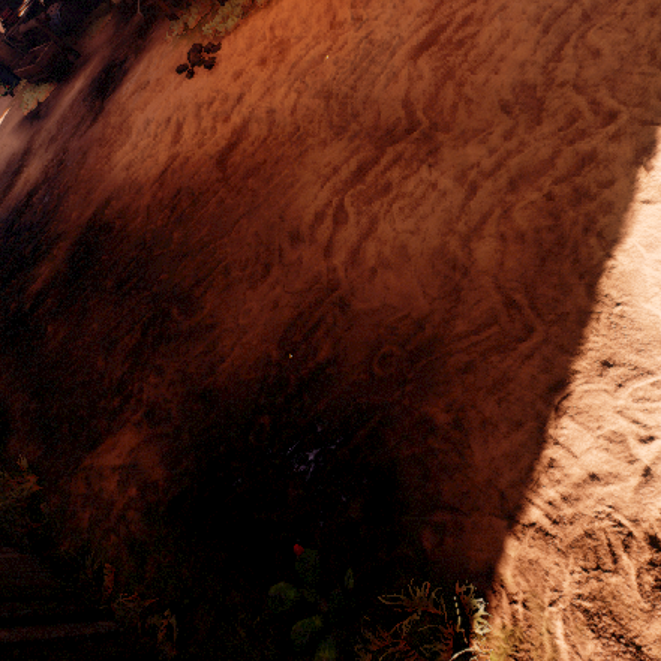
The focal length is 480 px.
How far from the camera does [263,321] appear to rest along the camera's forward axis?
3626 mm

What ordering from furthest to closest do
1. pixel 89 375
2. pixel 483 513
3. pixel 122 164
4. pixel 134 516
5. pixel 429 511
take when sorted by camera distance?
1. pixel 122 164
2. pixel 89 375
3. pixel 134 516
4. pixel 429 511
5. pixel 483 513

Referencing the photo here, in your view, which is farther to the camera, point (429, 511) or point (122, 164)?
point (122, 164)

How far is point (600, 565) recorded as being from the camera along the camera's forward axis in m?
1.81

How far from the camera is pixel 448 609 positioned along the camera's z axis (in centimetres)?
209

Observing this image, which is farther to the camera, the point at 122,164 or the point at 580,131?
the point at 122,164

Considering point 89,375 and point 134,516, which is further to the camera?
point 89,375

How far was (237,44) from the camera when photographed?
6262mm

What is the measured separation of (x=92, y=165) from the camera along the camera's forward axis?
7.37 meters

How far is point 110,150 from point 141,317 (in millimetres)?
3798

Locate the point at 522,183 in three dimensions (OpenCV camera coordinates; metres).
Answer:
(1.17, -0.89, 2.76)

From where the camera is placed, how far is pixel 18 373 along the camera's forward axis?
5.74 m

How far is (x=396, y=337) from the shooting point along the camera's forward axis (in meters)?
2.85

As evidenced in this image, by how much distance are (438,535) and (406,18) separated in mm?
4302

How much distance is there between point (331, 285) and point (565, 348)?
5.46 feet

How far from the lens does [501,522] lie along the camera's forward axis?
2088 mm

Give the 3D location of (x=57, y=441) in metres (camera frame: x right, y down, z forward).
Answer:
(-2.39, 0.98, 4.64)

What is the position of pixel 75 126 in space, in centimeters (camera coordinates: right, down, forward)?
(-435, -356, 882)

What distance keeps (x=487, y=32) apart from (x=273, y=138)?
85.5 inches

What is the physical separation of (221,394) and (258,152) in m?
2.50

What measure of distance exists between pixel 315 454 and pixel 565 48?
10.1 feet

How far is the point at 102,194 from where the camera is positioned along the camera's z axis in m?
6.69

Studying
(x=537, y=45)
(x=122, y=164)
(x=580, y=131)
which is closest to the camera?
(x=580, y=131)
